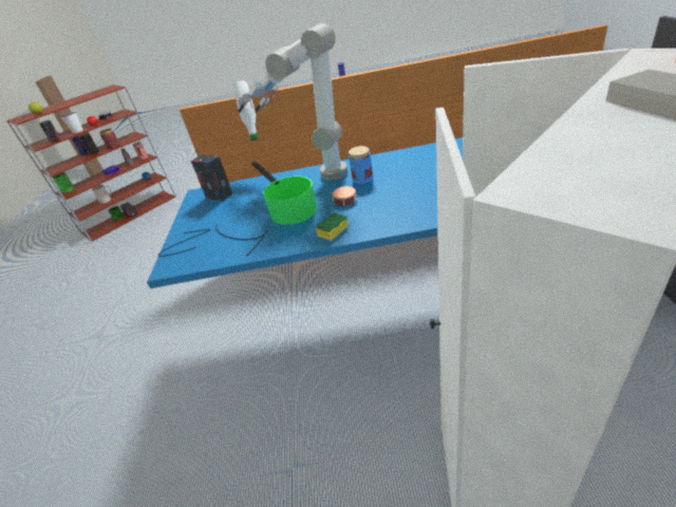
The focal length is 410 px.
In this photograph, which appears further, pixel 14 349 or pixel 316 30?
pixel 14 349

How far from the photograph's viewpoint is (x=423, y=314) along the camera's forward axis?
185.8 cm

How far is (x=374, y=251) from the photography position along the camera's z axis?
7.489ft

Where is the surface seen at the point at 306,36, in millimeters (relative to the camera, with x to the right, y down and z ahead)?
(-98, -682, 1280)

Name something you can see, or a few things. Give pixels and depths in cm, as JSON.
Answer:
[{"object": "can", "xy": [344, 196], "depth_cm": 139.5}, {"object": "jar", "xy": [360, 165], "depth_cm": 146.4}, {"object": "sponge", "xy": [332, 226], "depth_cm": 125.7}, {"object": "pot", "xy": [287, 190], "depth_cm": 148.0}]

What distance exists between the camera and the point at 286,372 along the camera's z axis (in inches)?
67.90

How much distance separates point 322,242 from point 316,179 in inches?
17.35

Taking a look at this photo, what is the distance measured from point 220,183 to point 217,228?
0.229 metres

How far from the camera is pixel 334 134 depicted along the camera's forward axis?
4.885 feet

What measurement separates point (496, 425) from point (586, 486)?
2.540 ft

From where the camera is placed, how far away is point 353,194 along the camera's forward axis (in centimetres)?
140.2

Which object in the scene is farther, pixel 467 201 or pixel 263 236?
pixel 263 236

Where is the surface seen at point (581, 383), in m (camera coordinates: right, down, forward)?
(0.323, 0.173, 0.541)

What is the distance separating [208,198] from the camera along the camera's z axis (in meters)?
1.628

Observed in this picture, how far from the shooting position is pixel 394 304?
6.347 feet

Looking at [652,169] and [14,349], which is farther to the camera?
[14,349]

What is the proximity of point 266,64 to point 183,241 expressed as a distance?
0.653 m

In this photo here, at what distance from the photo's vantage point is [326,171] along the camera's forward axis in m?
1.574
